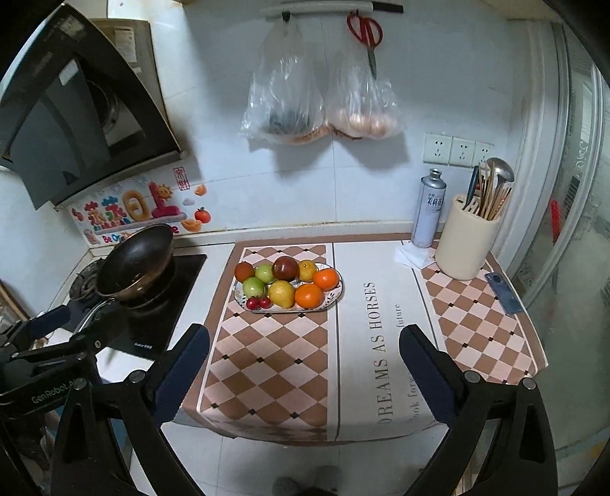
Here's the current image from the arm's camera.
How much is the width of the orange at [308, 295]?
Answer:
Around 6.7cm.
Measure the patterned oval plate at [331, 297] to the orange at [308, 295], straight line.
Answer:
Around 7.2cm.
